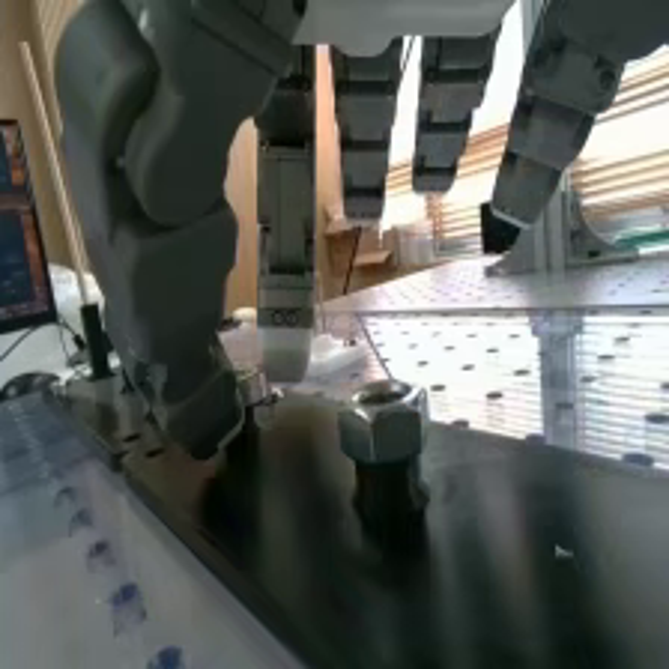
[request] As the camera sees it, how much left or right, up or down, and forward or back does the monitor at pixel <25, 294> need to travel to get to the large hex nut at pixel <386, 422>? (Unit: meters) Roughly is fine.
[reply] 0.65 m right; 0.07 m down; 0.74 m back
[request] Is the large hex nut narrow enough relative to a 0.042 m gripper opening?
[reply] Yes
